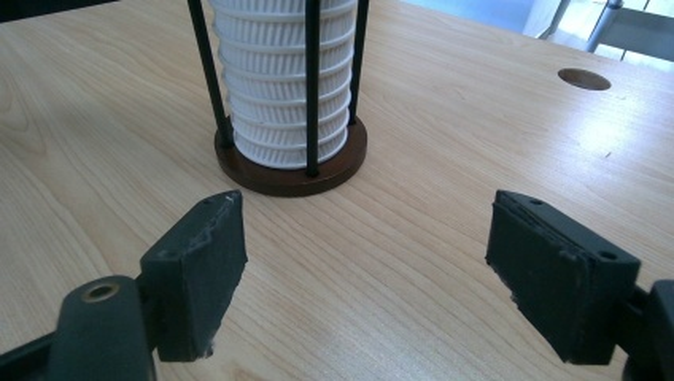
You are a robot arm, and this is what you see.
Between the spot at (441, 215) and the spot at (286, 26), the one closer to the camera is the spot at (286, 26).
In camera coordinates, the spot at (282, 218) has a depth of 204 millimetres.
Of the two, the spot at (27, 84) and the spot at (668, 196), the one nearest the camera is the spot at (668, 196).
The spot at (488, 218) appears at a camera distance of 211 millimetres.
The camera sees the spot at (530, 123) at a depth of 290 millimetres.
